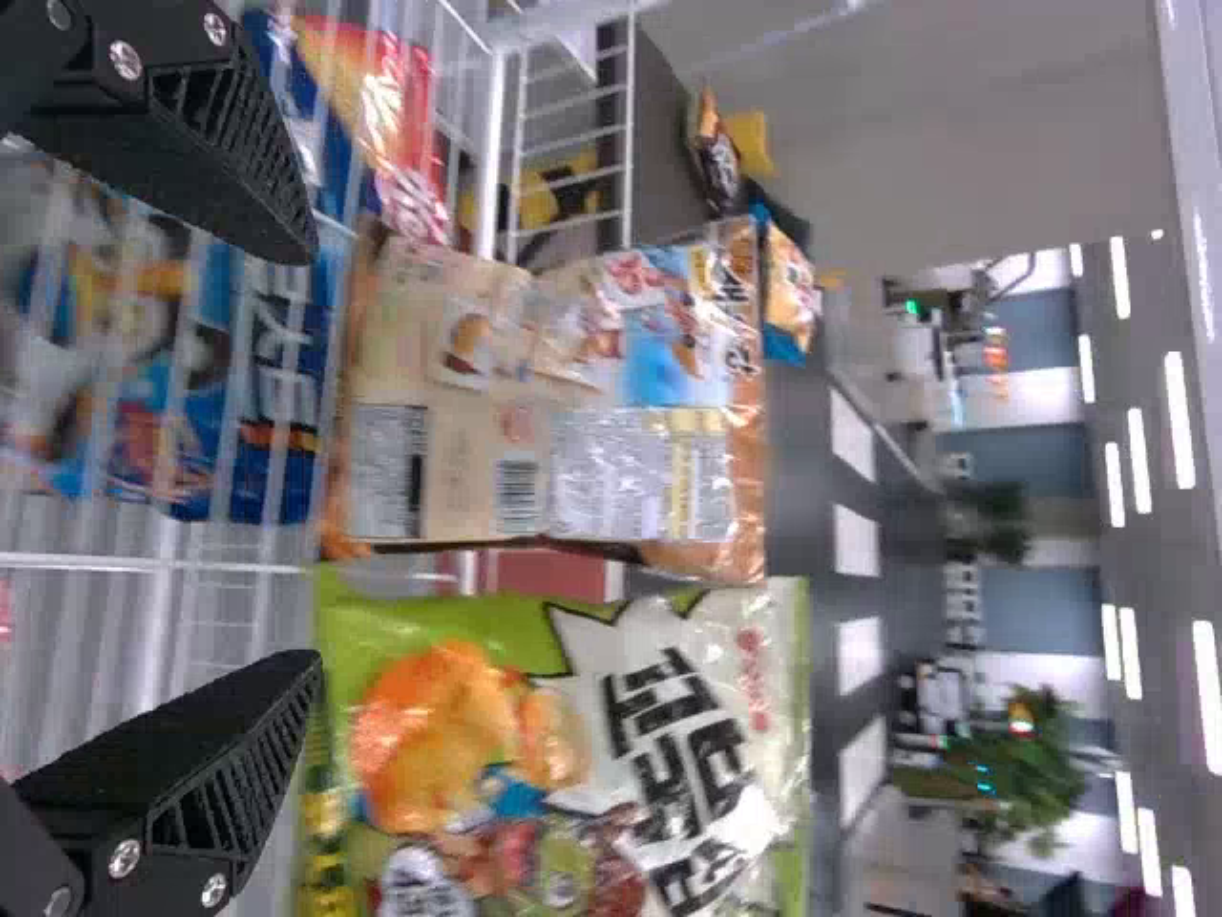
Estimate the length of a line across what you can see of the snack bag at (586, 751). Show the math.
Real span ≈ 19.9 cm
Opposite edges: (332, 741), (805, 761)
Apparent span = √((805 - 332)² + (761 - 741)²) = 473 px
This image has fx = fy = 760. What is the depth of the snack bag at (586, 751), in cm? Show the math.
Distance from the camera = focal length × real span / apparent span = 760 × 19.9 / 473 = 32.0 cm
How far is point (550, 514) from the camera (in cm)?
32.7
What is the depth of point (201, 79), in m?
0.119
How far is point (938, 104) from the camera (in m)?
1.421
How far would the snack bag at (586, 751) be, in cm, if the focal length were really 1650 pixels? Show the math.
Distance from the camera = focal length × real span / apparent span = 1650 × 19.9 / 473 = 69.4 cm
